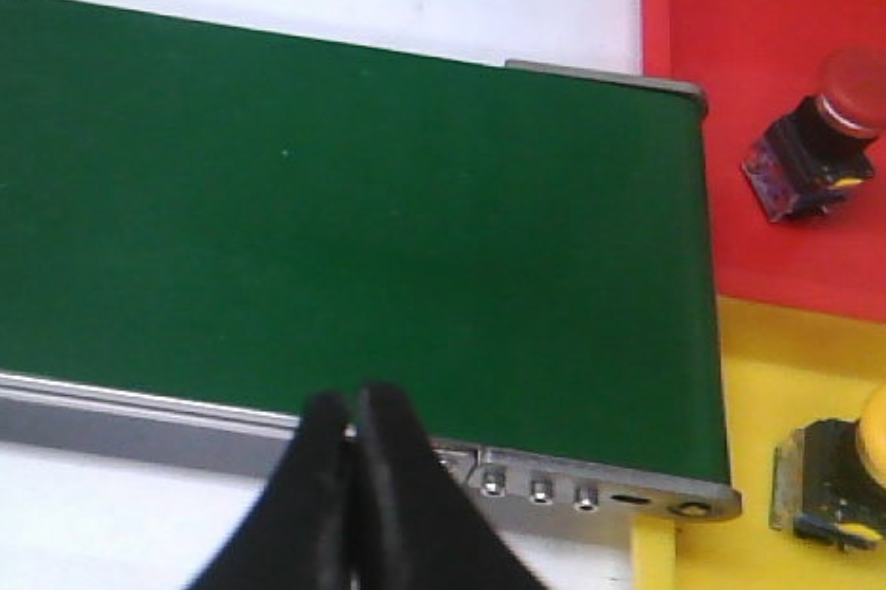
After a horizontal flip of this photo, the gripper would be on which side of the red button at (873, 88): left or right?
Right.
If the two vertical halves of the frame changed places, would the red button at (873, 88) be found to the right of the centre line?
No.
